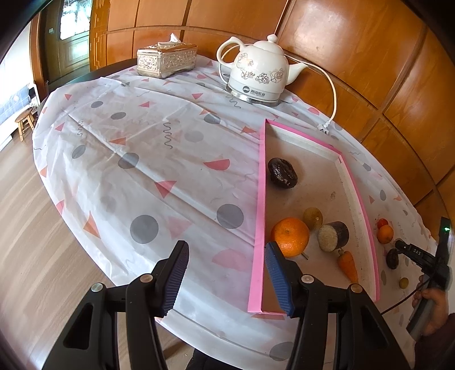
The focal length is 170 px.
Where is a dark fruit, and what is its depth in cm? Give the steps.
Pixel: (282, 173)
Endpoints: (279, 158), (286, 189)
Size in pixels = sqrt((286 - 279)^2 + (189 - 158)^2) = 32 px
Actual size ≈ 4.2 cm
Distance = focal length * actual size / size in pixels = 170 * 4.2 / 32 = 22.3 cm
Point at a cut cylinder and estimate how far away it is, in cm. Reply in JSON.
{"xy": [333, 236], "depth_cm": 17.3}
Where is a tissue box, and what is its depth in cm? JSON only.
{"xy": [166, 60], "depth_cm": 35.3}
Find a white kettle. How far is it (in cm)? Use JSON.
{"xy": [259, 74], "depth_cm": 32.5}
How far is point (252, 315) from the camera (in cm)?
13.8
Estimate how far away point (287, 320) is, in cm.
13.8
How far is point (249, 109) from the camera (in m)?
0.344
